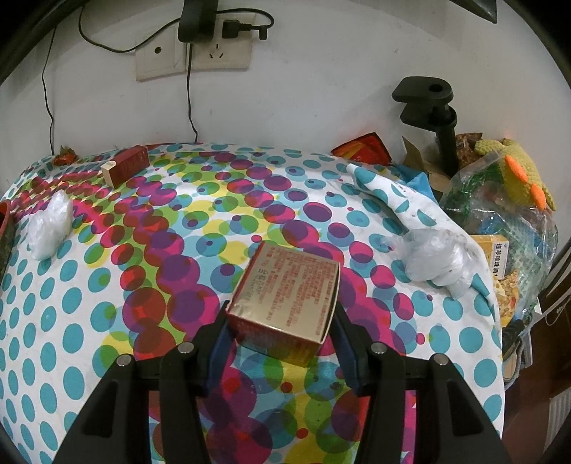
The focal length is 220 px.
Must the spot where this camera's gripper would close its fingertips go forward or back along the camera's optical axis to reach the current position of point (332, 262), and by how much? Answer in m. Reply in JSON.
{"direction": "back", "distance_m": 0.023}

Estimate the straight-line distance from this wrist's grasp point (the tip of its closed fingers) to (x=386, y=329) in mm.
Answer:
74

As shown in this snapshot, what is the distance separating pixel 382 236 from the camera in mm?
194

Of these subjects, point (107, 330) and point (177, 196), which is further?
point (177, 196)

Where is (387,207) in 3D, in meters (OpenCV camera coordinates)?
(0.121, -0.044, 0.227)

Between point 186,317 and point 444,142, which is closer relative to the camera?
point 186,317

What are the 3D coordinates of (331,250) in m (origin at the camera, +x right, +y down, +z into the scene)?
(0.041, 0.003, 0.176)

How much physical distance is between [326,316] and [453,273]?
13.0cm

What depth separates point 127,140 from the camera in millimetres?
271

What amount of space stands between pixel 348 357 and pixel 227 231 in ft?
0.446

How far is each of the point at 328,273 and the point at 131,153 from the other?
0.270 m

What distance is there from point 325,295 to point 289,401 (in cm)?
6.5

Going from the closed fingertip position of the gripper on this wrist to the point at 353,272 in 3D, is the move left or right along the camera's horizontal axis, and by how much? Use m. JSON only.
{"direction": "right", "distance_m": 0.055}

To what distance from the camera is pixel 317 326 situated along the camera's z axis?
0.278 feet

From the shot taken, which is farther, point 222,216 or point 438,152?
point 438,152

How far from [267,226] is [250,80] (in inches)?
8.10

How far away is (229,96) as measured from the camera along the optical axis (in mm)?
239

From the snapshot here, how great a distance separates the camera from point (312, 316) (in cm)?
8.8

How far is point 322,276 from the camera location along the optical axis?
0.101 meters

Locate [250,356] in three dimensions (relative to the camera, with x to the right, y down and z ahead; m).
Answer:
(-0.018, 0.063, 0.114)

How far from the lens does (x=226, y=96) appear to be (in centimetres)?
24.0

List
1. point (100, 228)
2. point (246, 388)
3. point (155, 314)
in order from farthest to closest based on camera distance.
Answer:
point (100, 228) → point (155, 314) → point (246, 388)

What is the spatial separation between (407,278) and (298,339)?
0.128 metres

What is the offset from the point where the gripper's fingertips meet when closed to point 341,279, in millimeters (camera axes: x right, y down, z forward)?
(43, -12, 28)

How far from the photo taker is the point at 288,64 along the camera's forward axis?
0.207m

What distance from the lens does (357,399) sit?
99 mm

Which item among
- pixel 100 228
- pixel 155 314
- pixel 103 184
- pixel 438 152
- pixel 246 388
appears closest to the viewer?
pixel 246 388
